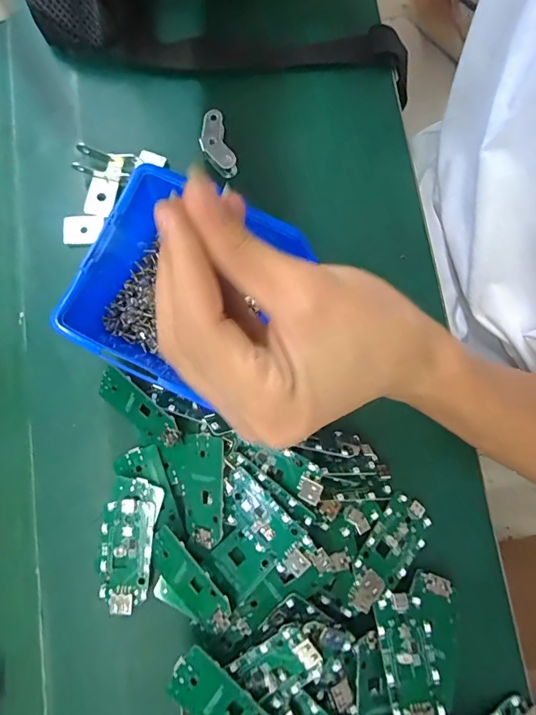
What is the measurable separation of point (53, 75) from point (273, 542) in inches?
13.53

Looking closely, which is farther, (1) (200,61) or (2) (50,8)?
(1) (200,61)

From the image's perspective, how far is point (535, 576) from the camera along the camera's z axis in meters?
0.83

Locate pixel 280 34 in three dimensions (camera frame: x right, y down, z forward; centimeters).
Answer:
(0.9, -25.9, 29.4)

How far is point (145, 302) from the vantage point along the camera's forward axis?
26.3 cm

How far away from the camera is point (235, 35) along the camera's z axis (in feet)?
0.95

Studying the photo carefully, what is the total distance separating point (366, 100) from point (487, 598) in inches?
14.13

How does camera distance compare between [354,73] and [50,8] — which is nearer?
[50,8]

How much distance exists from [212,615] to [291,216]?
0.890 ft

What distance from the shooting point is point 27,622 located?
0.27 metres

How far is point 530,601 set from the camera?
75.6cm

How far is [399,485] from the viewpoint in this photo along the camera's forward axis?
0.935 feet

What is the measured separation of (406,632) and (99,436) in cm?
22.2

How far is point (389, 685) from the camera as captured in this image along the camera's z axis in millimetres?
257

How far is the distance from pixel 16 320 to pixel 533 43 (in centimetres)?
34.2

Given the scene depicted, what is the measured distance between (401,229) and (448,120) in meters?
0.08

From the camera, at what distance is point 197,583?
24.9cm

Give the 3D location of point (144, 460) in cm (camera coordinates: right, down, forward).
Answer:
(-8.1, 6.3, 26.7)

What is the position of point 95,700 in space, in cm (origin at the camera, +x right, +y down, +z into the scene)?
(-10.6, 20.3, 26.6)

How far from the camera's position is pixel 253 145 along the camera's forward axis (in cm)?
30.8

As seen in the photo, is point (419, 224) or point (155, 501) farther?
point (419, 224)
